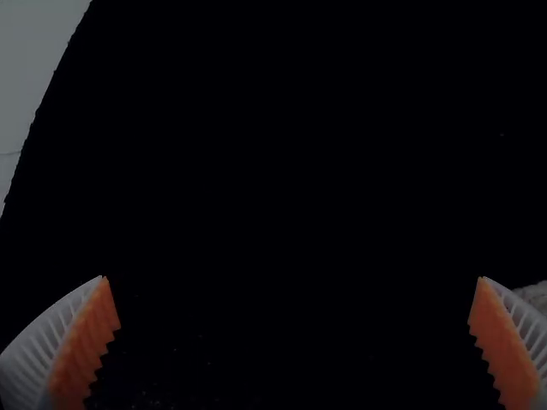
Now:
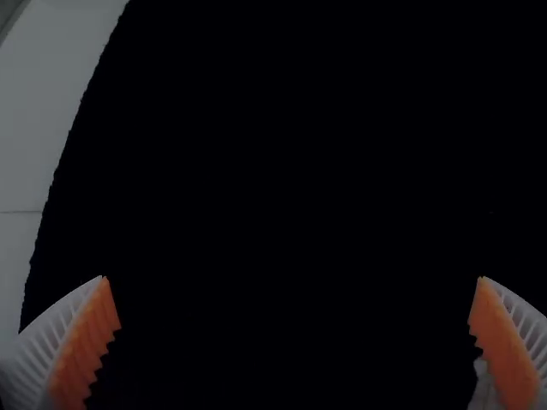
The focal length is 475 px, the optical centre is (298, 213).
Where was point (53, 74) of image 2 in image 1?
[41, 20]
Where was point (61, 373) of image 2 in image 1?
on the gripper
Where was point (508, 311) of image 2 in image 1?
on the gripper
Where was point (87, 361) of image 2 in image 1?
on the gripper
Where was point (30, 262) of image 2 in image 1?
[4, 199]
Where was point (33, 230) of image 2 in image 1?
[10, 168]
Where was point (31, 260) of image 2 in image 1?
[5, 197]
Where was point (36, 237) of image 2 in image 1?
[12, 174]
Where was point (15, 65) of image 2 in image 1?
out of view
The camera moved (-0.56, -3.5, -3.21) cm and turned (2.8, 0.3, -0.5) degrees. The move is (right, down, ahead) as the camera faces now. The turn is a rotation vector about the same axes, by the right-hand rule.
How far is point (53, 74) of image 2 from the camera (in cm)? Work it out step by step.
Match in image 1: (41, 20)
Lens distortion: too large to triangulate
Depth by eye ≈ 41.3 cm
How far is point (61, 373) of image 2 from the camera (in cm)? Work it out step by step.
Match in image 1: it moves with the camera, so can't triangulate
Depth by eye ≈ 8.3 cm
